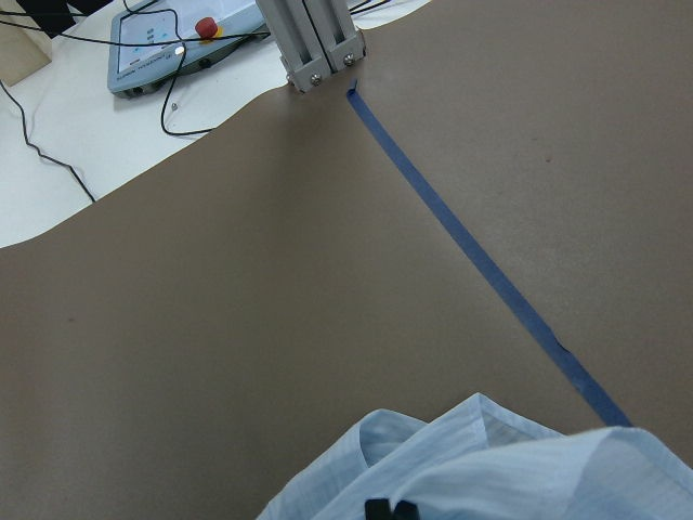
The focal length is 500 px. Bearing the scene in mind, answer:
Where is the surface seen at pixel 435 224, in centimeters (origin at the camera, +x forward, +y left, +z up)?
(32.1, -5.6, 2.2)

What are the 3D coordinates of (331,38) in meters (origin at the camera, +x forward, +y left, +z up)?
(0.405, 0.013, 0.178)

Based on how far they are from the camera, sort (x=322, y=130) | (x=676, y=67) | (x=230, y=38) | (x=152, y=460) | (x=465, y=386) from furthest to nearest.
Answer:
(x=230, y=38) > (x=322, y=130) > (x=676, y=67) > (x=152, y=460) > (x=465, y=386)

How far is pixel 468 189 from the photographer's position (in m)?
0.328

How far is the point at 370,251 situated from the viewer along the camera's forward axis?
1.071 ft

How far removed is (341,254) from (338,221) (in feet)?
0.090

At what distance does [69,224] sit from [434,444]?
0.377 meters

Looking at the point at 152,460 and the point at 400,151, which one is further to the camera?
the point at 400,151

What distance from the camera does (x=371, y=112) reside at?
39.6 cm

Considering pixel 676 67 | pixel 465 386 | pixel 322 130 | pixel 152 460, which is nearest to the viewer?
pixel 465 386

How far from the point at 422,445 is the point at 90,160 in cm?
63.7

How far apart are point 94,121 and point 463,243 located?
2.145ft

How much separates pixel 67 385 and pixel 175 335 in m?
0.086

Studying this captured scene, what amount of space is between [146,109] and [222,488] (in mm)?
596

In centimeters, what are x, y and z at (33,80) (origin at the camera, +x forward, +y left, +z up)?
(88.7, 56.0, 31.6)

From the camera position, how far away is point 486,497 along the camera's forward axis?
20.4cm

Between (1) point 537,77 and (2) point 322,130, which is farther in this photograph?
(2) point 322,130

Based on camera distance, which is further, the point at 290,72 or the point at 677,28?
the point at 290,72

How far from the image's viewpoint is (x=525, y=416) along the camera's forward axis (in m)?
0.244

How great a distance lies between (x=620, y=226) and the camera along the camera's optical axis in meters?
0.281

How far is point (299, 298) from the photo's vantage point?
0.325 m

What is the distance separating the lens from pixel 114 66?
75.0 centimetres

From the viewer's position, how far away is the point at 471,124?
0.357 meters
